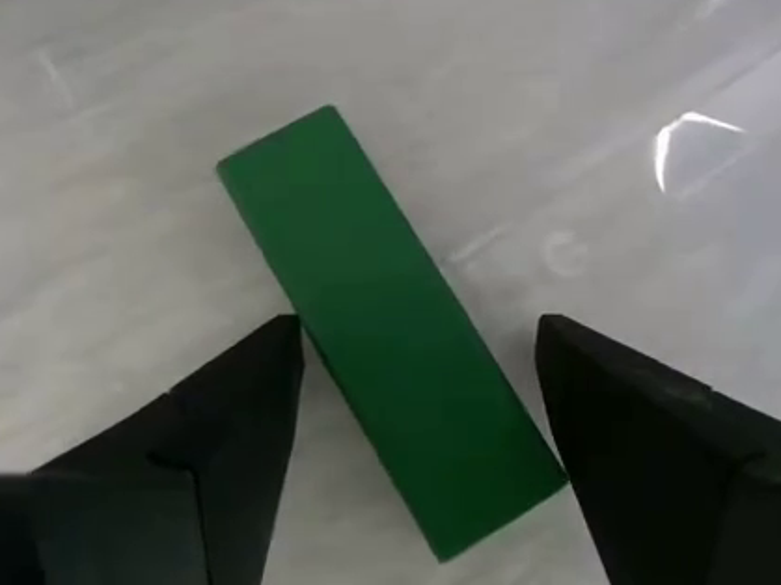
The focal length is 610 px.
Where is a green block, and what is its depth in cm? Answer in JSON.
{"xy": [381, 358], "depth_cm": 8.9}
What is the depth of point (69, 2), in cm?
11.3
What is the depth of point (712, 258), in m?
0.103
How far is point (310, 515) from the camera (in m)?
0.095
